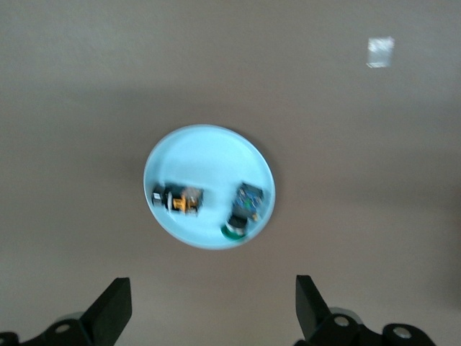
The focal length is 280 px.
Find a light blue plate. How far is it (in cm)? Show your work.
Position in the image: (209, 158)
Edge pixels: (161, 140), (256, 234)
Span in pixels = sqrt((256 - 161)**2 + (234 - 140)**2) = 134 px
Actual span ~ 18.8 cm
Distance from the camera = focal length * actual span / span in pixels = 280 * 18.8 / 134 = 39.3 cm
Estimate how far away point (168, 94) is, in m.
0.368
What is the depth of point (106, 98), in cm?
37.9
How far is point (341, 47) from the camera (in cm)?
32.4
